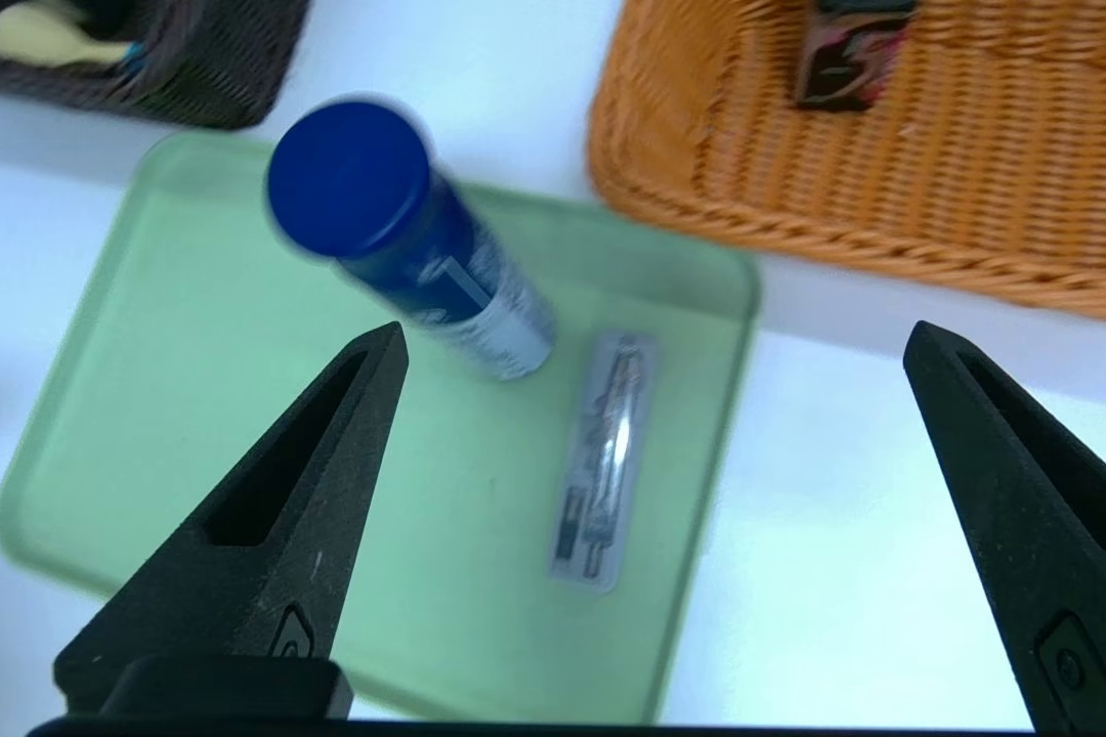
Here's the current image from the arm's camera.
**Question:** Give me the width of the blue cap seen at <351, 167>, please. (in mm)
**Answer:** Maybe 45 millimetres.

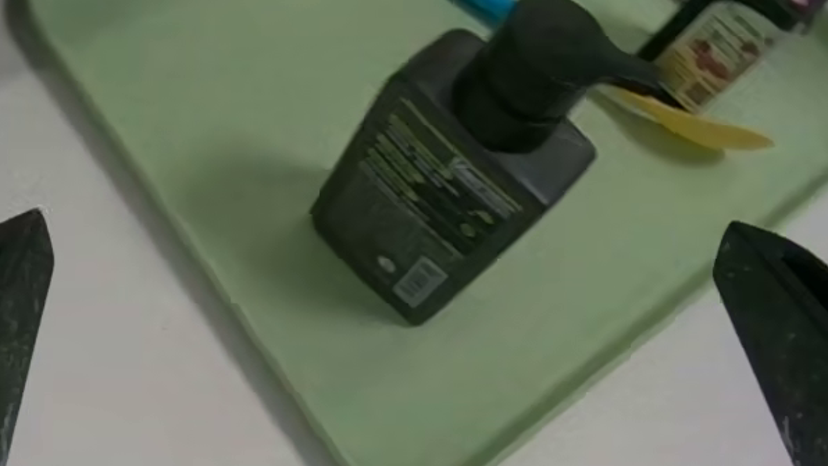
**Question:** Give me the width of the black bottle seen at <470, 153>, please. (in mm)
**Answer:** Maybe 59 millimetres.

